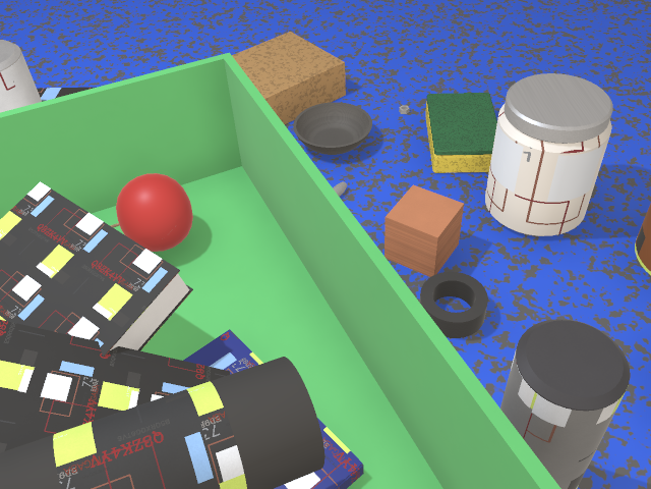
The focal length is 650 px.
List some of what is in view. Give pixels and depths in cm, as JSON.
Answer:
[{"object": "sponge", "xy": [461, 131], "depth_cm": 62.9}, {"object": "jar", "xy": [547, 153], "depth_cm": 49.6}, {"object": "can", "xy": [565, 393], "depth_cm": 30.0}, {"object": "cube", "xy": [422, 230], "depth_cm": 50.7}]

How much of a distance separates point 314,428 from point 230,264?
26.2 cm

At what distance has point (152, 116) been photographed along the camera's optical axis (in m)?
0.571

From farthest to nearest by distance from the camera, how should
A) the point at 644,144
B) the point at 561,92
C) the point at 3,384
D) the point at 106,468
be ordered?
the point at 644,144 → the point at 561,92 → the point at 3,384 → the point at 106,468

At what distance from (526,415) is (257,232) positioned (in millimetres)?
316

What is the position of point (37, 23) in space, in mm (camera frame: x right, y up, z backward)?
(-399, 305, -902)

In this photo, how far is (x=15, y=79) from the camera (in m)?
0.588

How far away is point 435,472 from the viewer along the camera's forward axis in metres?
0.408

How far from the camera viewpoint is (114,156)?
580mm

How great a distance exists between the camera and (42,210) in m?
0.477

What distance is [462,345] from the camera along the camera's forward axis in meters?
0.485

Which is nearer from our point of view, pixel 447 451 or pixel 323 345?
pixel 447 451

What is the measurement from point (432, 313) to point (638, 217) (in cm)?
22.8

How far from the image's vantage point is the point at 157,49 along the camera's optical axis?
2.736 feet

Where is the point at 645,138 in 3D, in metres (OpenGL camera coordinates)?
(0.321, 0.107, -0.655)

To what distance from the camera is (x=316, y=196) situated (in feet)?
1.462

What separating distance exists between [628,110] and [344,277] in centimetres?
42.3

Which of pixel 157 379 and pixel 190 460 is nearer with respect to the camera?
pixel 190 460
